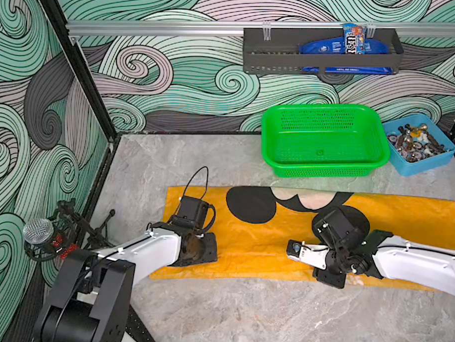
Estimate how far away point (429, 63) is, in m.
1.07
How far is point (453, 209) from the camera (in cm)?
102.2
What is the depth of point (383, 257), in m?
0.61
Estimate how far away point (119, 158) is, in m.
1.17
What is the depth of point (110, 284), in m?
0.46
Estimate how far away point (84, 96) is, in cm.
111.3
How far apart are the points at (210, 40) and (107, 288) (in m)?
0.76
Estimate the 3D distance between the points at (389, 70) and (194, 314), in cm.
76.0
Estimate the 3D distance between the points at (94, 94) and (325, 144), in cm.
75.3
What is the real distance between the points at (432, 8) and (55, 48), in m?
1.00
